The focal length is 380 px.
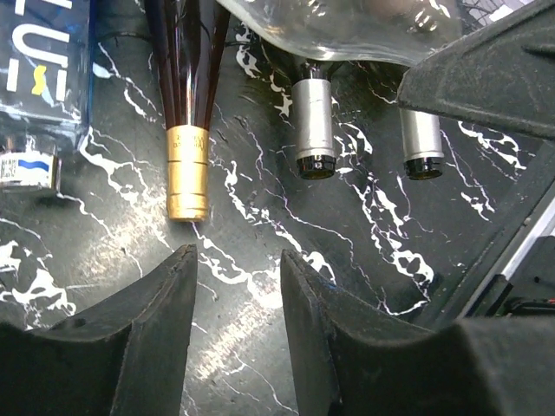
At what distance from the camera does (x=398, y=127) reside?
14.29 inches

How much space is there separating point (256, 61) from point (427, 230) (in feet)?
0.709

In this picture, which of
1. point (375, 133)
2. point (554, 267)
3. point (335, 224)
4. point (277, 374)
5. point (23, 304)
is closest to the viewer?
point (23, 304)

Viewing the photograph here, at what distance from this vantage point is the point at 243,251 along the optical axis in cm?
30.1

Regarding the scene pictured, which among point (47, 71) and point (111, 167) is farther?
point (111, 167)

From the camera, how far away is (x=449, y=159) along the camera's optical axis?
1.229 ft

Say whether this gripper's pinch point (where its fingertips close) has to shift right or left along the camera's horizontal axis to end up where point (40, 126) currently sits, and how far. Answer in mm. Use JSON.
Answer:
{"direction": "left", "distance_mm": 120}

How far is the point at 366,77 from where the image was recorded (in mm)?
362

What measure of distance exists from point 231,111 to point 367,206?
0.144 meters

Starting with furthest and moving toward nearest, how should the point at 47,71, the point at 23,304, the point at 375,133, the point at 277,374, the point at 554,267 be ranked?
1. the point at 554,267
2. the point at 375,133
3. the point at 277,374
4. the point at 23,304
5. the point at 47,71

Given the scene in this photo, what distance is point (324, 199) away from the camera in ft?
1.079

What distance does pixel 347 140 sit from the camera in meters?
0.345

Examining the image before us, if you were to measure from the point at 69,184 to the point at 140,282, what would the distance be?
0.687ft

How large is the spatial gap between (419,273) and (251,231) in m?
0.157

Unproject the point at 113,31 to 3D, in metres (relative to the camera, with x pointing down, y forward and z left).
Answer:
(-0.146, 0.298, 0.136)

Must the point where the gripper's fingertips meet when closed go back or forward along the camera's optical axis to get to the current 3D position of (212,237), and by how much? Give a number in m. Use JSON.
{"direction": "forward", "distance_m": 0.147}

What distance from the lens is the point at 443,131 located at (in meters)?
0.378

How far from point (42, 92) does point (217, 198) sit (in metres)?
0.143

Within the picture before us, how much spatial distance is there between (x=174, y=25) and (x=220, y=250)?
0.548ft

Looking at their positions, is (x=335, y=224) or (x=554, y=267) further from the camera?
(x=554, y=267)

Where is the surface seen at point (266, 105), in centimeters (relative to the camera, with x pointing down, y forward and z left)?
(-8.9, 32.8, 1.0)

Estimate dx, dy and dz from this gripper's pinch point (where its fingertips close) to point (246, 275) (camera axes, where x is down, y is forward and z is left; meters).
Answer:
(0.034, 0.150, 0.009)

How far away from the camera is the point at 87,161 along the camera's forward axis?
0.276 meters

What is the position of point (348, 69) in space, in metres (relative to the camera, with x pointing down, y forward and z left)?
(-0.129, 0.358, -0.065)

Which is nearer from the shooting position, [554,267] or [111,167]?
[111,167]

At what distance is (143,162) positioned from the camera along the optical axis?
28.9 cm

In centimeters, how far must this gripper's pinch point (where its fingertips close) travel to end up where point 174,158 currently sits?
12.4
